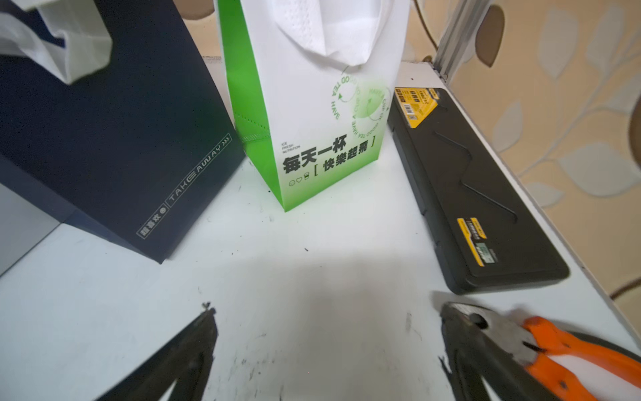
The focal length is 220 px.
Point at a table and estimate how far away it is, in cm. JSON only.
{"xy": [277, 277], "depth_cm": 18.1}
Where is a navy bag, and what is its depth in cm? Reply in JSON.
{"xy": [104, 138], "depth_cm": 12.9}
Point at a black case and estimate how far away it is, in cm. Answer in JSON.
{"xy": [485, 191], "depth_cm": 21.1}
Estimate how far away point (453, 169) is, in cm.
22.5
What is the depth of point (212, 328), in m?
0.10
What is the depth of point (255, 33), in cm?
11.3
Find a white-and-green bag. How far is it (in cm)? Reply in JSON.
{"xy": [312, 121], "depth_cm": 16.3}
